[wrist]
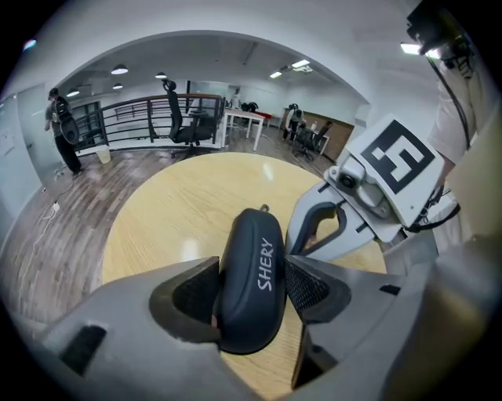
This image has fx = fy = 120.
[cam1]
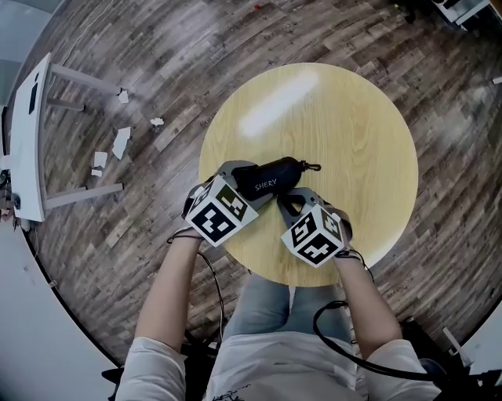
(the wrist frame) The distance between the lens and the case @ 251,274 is 8.1 cm.
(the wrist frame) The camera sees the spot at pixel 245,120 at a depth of 399.1 cm.
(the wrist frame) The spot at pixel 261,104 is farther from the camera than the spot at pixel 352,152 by 459.0 cm.
